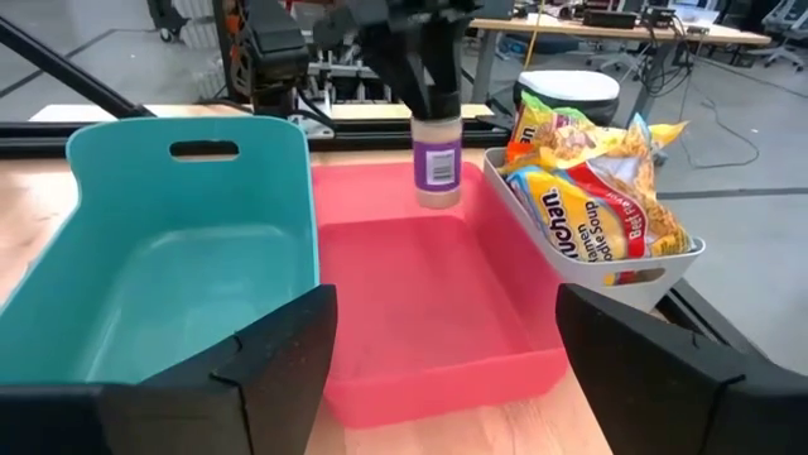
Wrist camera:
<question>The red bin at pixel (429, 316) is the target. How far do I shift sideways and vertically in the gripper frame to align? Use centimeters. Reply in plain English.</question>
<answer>In the end effector's frame, pointing the fingers straight at the red bin at pixel (429, 316) calls for a shift of 1.0 centimeters to the right and 14.3 centimeters down.</answer>
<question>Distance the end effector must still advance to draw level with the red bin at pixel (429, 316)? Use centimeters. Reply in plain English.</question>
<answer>The red bin at pixel (429, 316) lies ahead of the gripper tips, along the gripper axis, by 21.4 centimeters.</answer>
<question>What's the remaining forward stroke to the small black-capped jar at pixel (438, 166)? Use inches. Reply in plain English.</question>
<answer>In the pointing direction, the distance still to close between the jaws and the small black-capped jar at pixel (438, 166) is 10.7 inches.</answer>
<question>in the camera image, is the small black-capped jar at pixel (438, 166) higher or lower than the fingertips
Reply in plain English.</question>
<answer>The small black-capped jar at pixel (438, 166) is higher in the camera image.</answer>
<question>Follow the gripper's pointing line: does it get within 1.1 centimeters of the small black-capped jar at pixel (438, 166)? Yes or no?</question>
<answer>no</answer>
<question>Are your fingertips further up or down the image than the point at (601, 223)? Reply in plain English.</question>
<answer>In the image, the fingertips appear further down.</answer>
